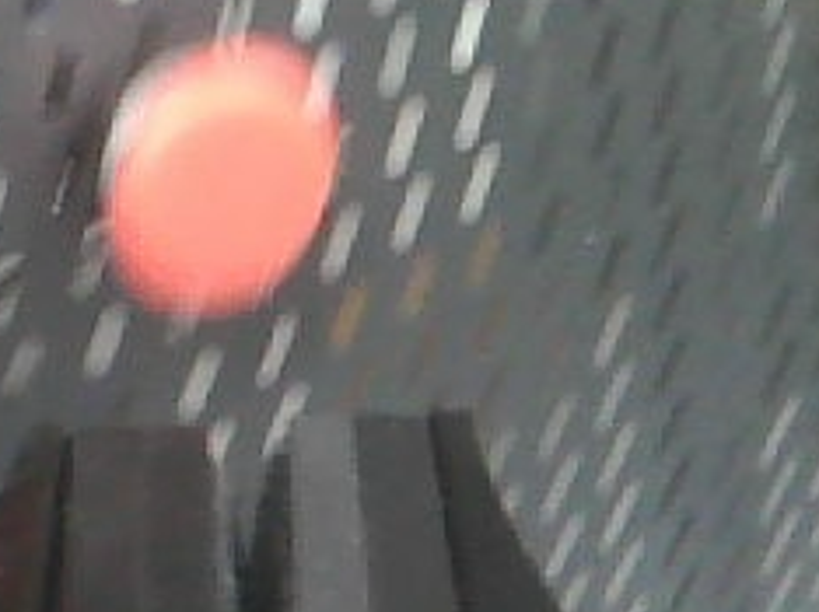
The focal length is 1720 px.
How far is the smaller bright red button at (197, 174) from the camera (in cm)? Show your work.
Actual span ≈ 3.8 cm
Edges: (99, 174), (337, 174)
Apparent span = 337 − 99 = 238 px
Distance from the camera = focal length × actual span ÷ apparent span = 1720 × 3.8 ÷ 238 = 27.5 cm
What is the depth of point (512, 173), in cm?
32.3
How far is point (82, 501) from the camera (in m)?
0.10
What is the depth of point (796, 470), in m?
0.40
